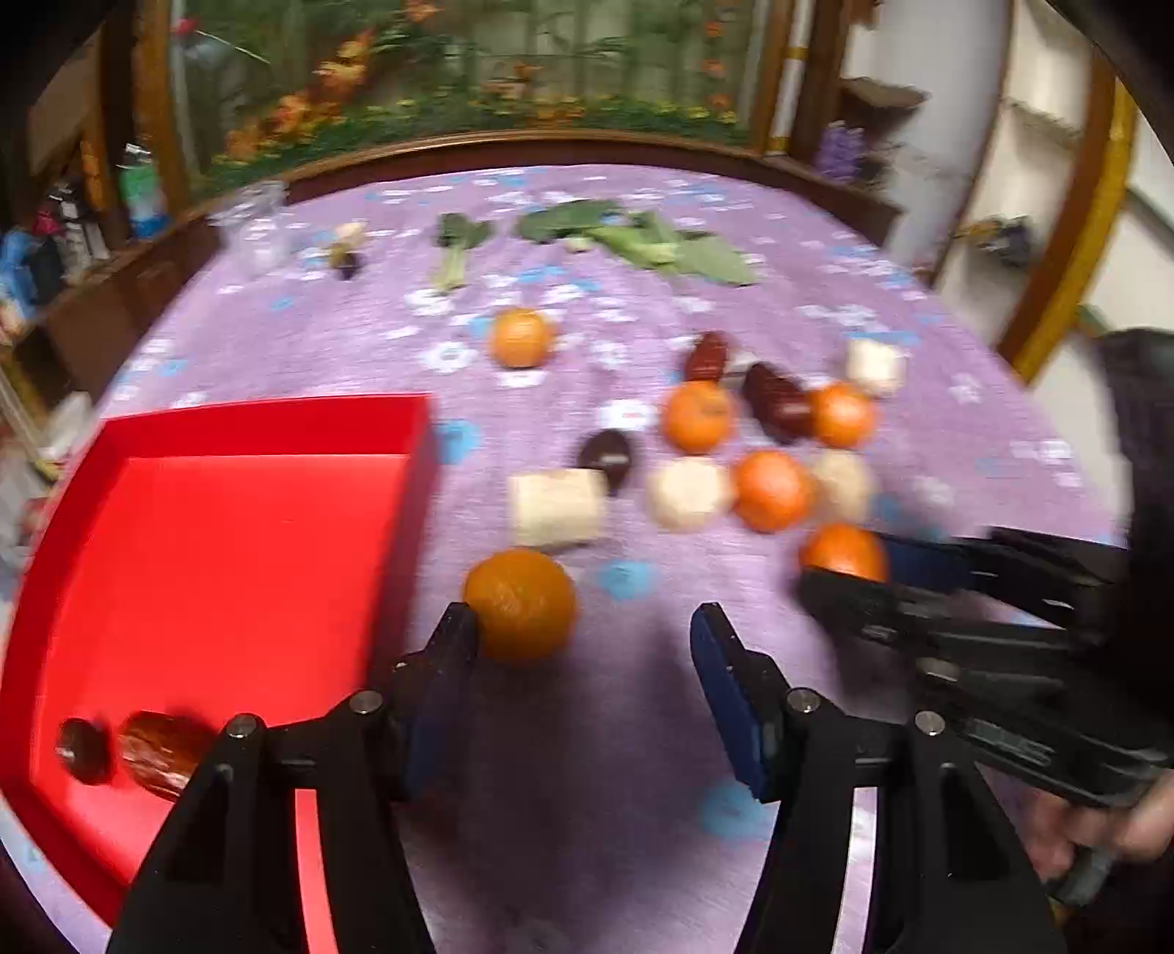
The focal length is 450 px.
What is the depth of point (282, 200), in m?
0.28
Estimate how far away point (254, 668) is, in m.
0.12
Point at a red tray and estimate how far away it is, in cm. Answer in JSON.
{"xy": [226, 558], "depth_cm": 14.6}
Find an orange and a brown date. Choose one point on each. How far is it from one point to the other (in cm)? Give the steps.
Orange: at (519, 594), depth ≈ 12.0 cm
Brown date: at (706, 359), depth ≈ 21.4 cm
Gap in the image plane ≈ 12.4 cm
Depth gap = 21.4 − 12.0 = 9.4 cm
Distance = √(gap in the image plane² + depth gap²) = √(12.4² + 9.4²) = 15.6 cm
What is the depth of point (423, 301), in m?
0.27
